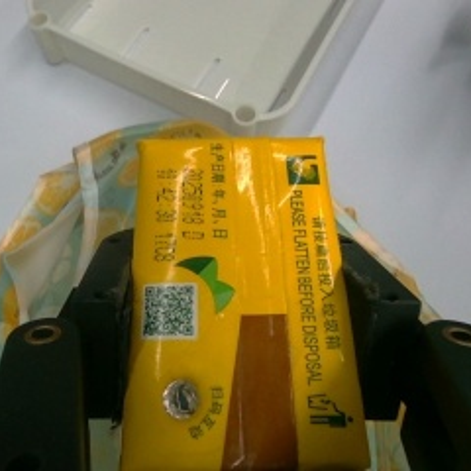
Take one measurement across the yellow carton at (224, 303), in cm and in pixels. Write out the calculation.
Physical size ≈ 4.1 cm
Edges: (134, 304), (346, 302)
Size in the image = √((346 - 134)² + (304 - 302)²) = 212 px
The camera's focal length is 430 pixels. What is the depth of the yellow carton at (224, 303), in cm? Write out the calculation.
Depth = focal length × physical size / size in the image = 430 × 4.1 / 212 = 8.3 cm
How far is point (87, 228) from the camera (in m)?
0.201
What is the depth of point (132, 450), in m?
0.074
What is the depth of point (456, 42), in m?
0.320
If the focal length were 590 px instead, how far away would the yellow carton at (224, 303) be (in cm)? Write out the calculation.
Depth = focal length × physical size / size in the image = 590 × 4.1 / 212 = 11.4 cm
